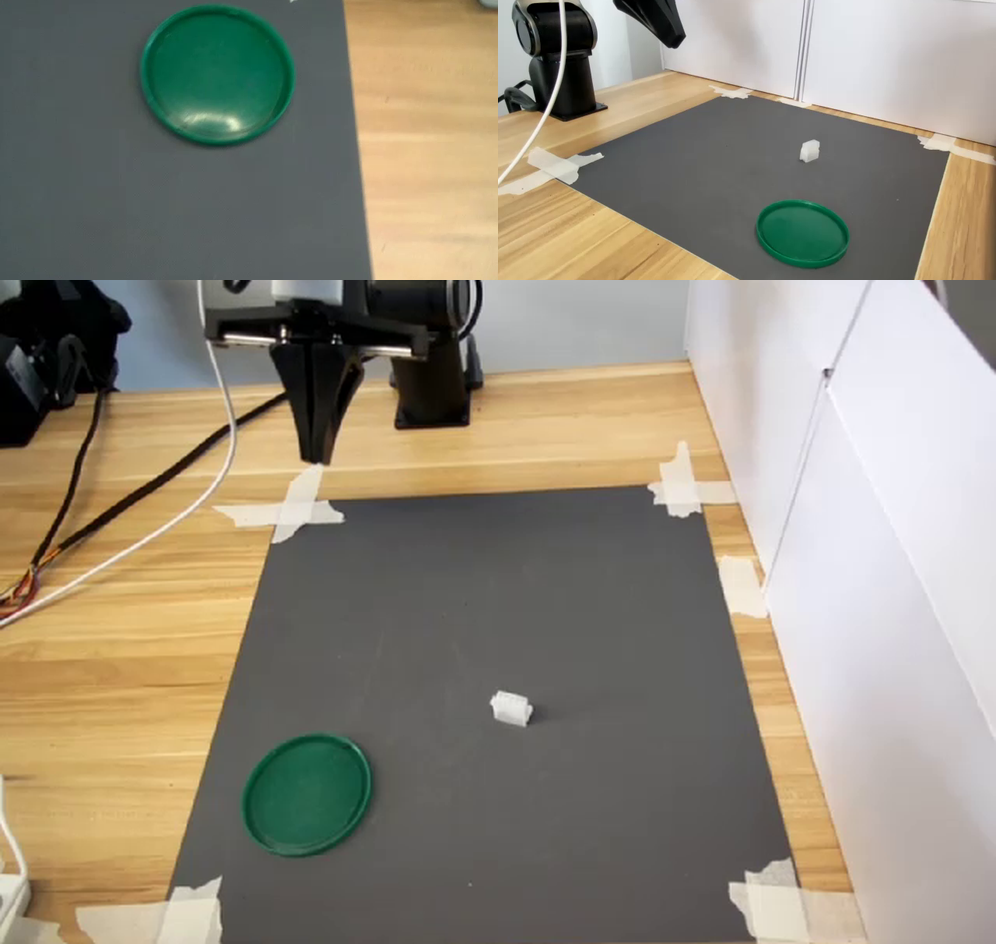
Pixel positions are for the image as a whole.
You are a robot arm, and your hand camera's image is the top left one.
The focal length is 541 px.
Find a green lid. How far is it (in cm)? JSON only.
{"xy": [217, 72], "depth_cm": 31.9}
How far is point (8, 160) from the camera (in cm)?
29.2
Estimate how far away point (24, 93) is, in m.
0.305
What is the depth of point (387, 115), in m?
0.322
